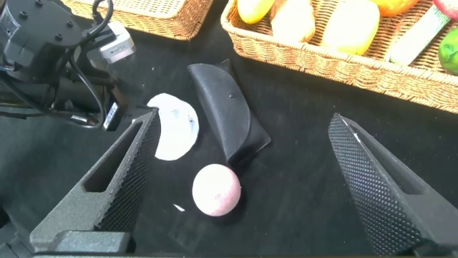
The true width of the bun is 2.6 inches.
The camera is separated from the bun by 12.0 inches.
